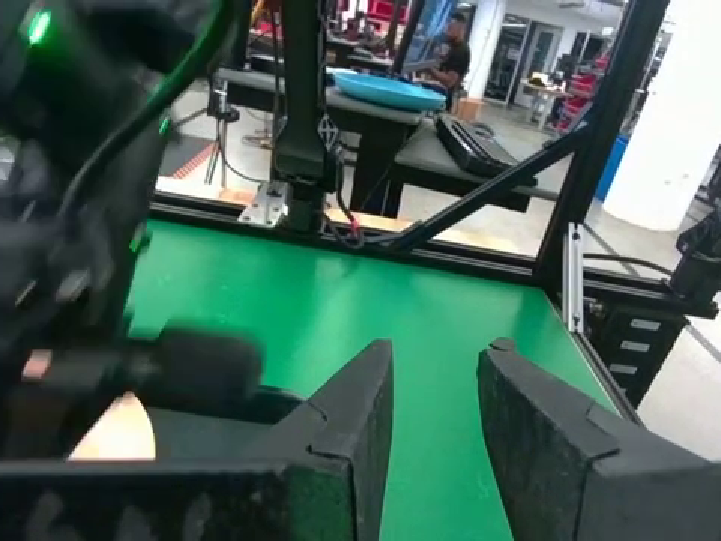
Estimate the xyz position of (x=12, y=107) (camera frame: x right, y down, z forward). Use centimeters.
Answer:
(-11.1, -5.2, 16.3)

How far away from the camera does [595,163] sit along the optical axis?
640mm

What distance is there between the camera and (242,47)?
3.494ft

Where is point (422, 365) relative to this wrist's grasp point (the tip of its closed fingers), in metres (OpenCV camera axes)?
(0.046, 0.077, 0.382)

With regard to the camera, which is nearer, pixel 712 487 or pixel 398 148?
pixel 712 487

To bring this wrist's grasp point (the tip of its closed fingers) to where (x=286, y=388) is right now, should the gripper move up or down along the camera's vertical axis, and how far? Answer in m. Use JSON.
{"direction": "down", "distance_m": 0.082}

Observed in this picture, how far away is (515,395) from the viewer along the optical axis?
79 millimetres

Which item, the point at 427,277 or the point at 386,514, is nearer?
the point at 386,514

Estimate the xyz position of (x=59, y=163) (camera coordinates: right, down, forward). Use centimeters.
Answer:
(-11.2, -4.0, 18.8)

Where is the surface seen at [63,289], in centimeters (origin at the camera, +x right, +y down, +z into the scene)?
(-10.7, 0.7, 18.1)

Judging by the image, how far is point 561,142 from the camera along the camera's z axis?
25.49 inches

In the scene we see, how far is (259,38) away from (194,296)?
830mm

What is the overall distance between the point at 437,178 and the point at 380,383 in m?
1.007

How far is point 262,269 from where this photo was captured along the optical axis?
609 millimetres

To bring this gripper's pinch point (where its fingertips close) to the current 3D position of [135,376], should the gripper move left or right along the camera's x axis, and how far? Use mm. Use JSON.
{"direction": "left", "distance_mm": 107}

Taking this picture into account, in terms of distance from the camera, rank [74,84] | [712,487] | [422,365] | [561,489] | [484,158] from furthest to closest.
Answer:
[484,158] → [422,365] → [74,84] → [561,489] → [712,487]

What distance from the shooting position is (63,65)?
17.2 centimetres

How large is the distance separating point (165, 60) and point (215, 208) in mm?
523

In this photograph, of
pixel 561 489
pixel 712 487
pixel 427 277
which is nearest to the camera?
pixel 712 487

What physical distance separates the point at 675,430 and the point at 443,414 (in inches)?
79.71

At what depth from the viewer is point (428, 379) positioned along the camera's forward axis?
471mm

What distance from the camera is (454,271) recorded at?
0.709m

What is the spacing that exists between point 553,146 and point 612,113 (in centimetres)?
8.3

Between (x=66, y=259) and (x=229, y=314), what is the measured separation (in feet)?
1.084

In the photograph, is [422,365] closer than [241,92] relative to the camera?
Yes

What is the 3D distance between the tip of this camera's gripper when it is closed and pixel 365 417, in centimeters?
4.2

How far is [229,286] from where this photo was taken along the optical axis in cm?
56.2
